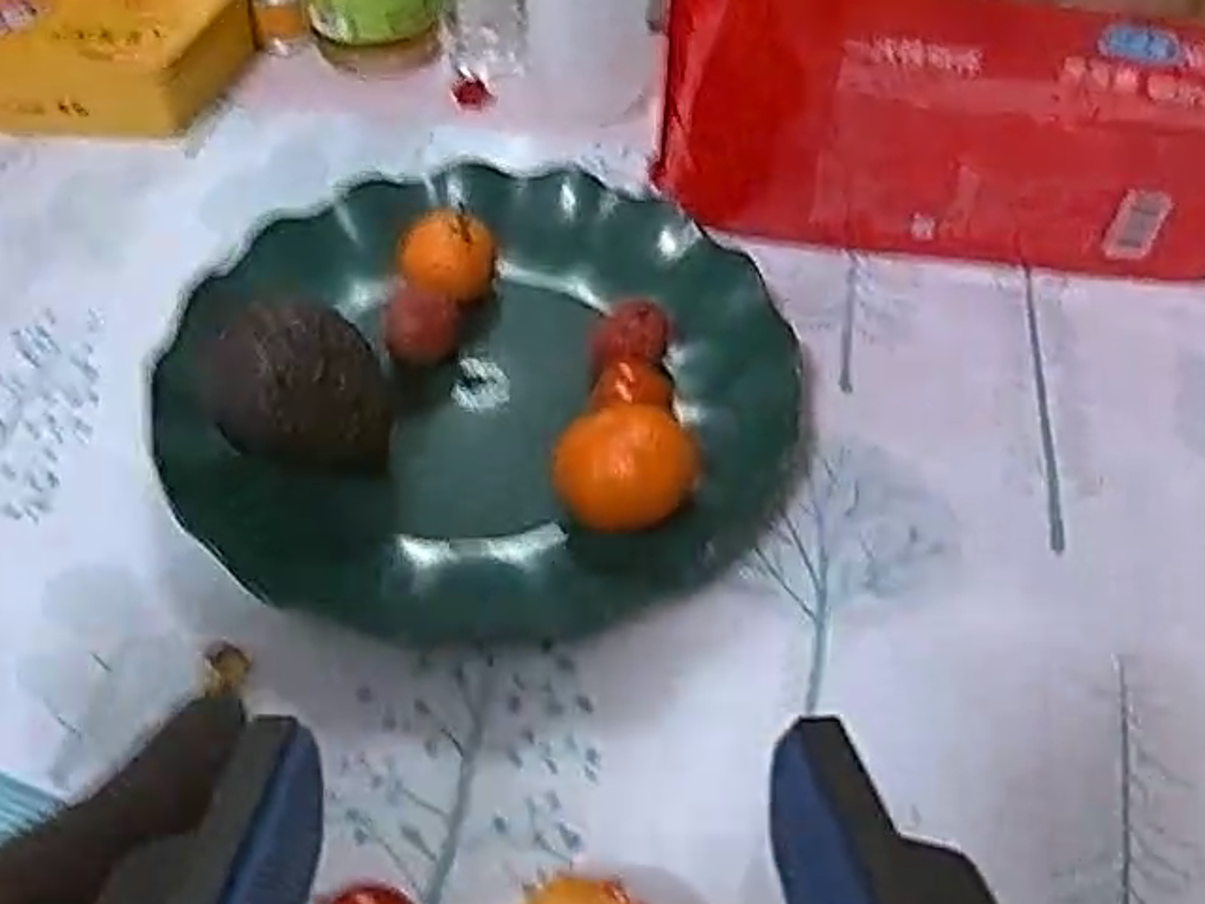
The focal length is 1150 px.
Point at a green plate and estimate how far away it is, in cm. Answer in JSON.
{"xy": [726, 467], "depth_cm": 38.9}
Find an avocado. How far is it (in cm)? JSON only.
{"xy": [296, 380], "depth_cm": 37.4}
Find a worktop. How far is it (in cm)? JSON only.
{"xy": [1200, 581], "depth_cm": 37.1}
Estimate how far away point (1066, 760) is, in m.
0.33
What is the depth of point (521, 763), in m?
0.34
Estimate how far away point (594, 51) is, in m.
0.53
